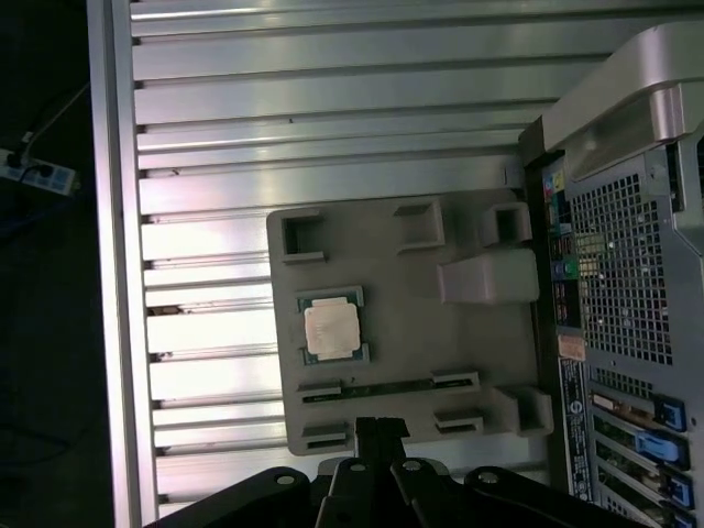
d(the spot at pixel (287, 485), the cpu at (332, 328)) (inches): 9.9
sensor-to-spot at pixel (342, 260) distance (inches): 14.6
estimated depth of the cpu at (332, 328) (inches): 13.9
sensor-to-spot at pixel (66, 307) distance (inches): 45.9
